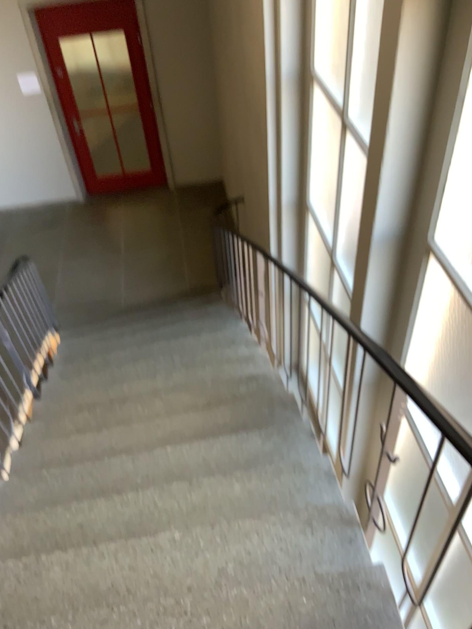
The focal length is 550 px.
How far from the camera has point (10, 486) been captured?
2717 mm

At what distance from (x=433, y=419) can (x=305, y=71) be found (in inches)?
97.4

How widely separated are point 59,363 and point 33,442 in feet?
4.54

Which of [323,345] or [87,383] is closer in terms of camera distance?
[323,345]

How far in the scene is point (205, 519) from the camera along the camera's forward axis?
2.29 meters

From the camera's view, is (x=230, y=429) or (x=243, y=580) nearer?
(x=243, y=580)

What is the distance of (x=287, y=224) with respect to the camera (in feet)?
12.8

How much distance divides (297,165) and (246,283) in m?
1.06

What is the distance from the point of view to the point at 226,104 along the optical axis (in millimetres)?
4929

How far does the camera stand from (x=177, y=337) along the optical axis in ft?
15.2

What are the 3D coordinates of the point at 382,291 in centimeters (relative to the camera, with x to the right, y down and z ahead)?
(63, -10, 235)

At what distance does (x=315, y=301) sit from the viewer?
2.37m

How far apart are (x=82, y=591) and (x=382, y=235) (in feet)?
5.62

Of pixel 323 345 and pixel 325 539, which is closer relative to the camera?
pixel 325 539

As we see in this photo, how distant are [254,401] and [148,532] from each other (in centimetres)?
119

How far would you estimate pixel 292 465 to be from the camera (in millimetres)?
2605

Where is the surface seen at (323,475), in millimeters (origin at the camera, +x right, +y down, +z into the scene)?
(397, 735, 2510)

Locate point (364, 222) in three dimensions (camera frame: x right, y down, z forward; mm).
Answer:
(506, -364, 2165)

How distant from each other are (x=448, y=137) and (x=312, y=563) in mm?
1513

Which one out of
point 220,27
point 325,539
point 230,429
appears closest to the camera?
point 325,539

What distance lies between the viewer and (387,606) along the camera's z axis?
179 centimetres

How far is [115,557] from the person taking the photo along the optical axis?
2.11 metres

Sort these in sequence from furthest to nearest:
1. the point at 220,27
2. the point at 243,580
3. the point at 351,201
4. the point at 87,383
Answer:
1. the point at 220,27
2. the point at 87,383
3. the point at 351,201
4. the point at 243,580
